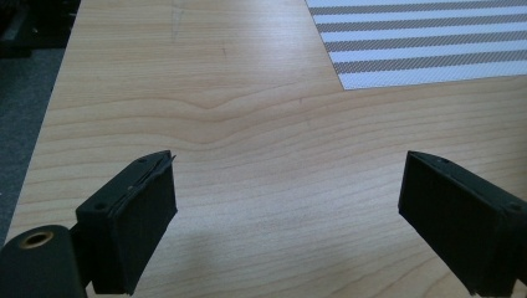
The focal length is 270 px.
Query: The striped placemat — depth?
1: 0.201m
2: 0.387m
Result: 1
